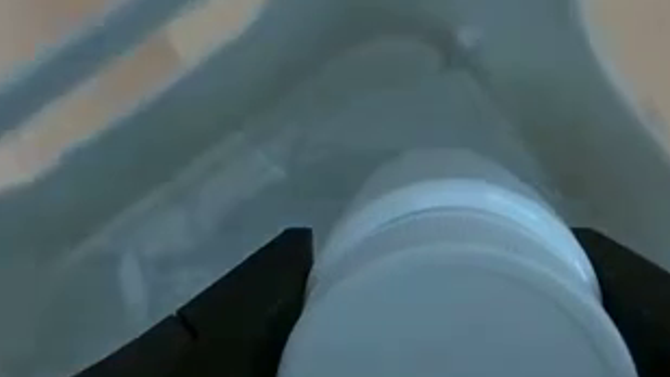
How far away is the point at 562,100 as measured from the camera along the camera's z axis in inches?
6.86

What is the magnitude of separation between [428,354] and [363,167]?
0.348 feet

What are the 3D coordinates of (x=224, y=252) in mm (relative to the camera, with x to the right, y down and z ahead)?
(-27, 15, 174)

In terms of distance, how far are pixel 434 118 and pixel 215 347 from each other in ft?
0.379

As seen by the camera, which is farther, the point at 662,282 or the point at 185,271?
the point at 185,271

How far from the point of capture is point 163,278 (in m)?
0.175

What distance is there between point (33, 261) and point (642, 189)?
15.2cm

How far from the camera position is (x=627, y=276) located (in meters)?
0.086

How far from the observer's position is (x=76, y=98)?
173 millimetres

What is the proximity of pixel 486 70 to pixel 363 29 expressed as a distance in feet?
0.109

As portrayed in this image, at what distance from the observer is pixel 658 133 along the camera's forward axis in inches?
6.75

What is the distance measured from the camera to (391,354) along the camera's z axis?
0.233 feet

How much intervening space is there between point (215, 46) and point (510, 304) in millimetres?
122

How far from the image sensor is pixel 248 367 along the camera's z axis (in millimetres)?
72

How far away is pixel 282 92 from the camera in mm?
175

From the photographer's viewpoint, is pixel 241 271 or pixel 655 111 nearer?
pixel 241 271

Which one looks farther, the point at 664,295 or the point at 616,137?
the point at 616,137

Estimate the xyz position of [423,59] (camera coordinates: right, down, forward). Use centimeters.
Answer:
(2.3, -3.3, 17.7)

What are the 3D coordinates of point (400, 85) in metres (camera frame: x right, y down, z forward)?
(0.017, -0.026, 0.176)

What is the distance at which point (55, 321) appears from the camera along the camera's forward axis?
175 millimetres

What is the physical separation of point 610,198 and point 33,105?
0.144 m
